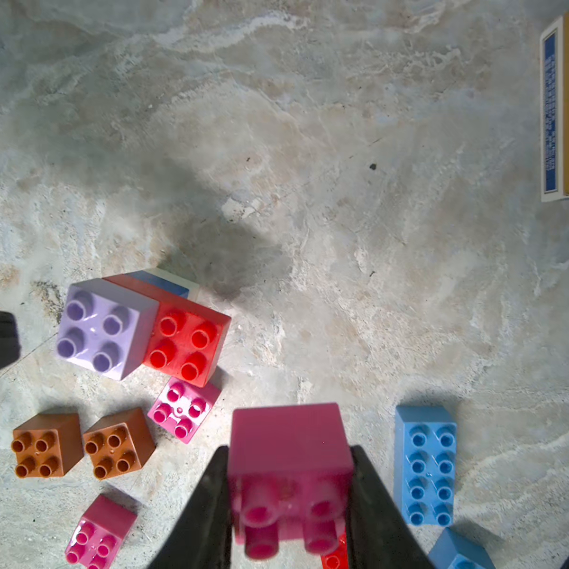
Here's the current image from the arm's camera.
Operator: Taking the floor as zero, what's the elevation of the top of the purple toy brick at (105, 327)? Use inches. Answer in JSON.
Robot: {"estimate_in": 3.2}
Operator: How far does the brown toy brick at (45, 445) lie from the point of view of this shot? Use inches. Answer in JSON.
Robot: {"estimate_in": 8.1}
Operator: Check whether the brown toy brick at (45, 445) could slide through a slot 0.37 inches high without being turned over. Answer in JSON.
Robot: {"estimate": false}
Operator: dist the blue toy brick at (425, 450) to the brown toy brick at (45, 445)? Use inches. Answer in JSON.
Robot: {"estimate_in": 9.5}
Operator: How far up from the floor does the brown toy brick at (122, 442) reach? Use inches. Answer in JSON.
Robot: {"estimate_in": 0.9}
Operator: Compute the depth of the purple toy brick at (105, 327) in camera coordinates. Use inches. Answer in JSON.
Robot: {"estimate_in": 5.2}
